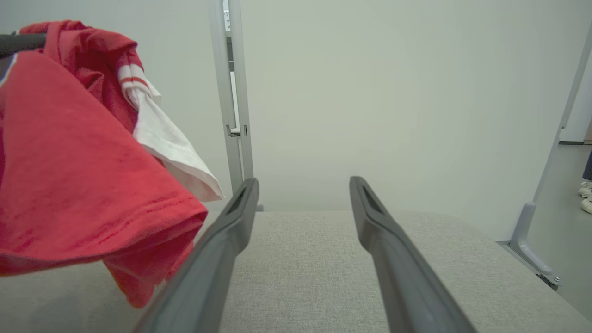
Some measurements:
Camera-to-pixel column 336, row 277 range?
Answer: 30.0 cm
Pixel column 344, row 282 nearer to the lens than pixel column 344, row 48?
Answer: Yes
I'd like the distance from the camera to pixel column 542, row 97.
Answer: 63.6 cm
